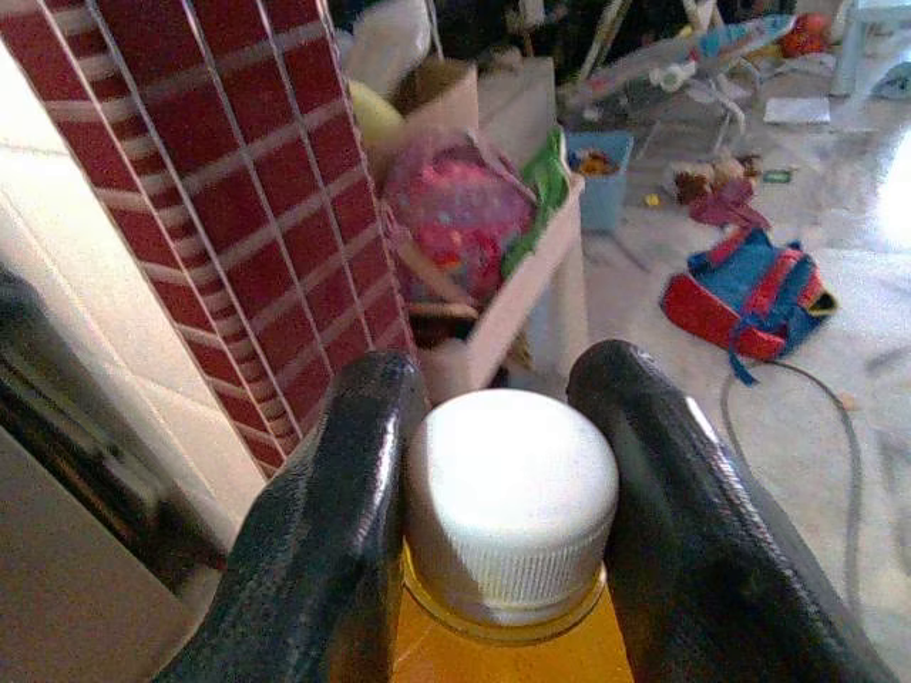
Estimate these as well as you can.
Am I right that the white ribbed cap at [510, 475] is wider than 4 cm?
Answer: no
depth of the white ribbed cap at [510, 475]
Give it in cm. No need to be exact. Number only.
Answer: 7
